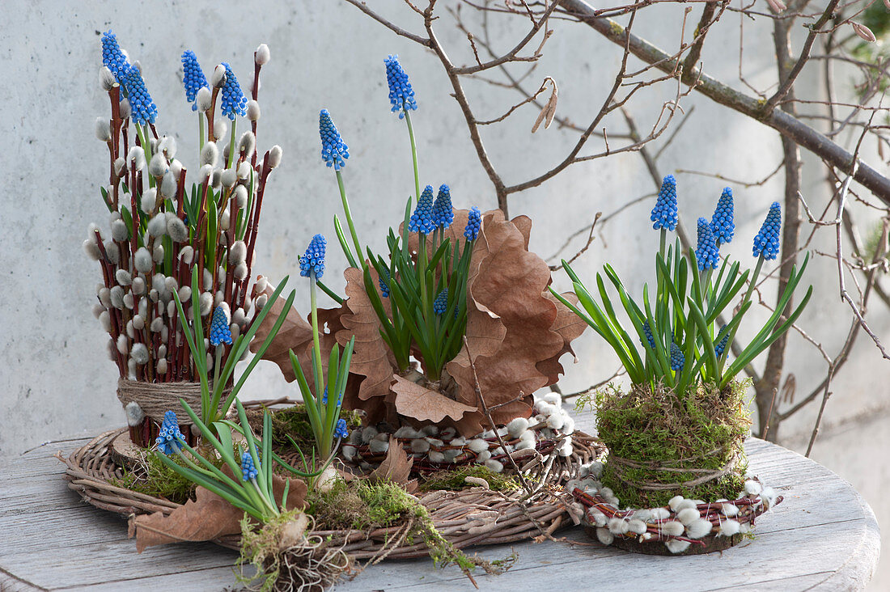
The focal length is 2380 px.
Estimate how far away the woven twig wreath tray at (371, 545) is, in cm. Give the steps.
Opposite edges: (58, 456), (595, 460)
True span ≈ 38.2 cm
Span in pixels = sqrt((595 - 58)^2 + (460 - 456)^2) = 537 px
Depth = focal length * true span / span in pixels = 2380 * 38.2 / 537 = 169.3 cm
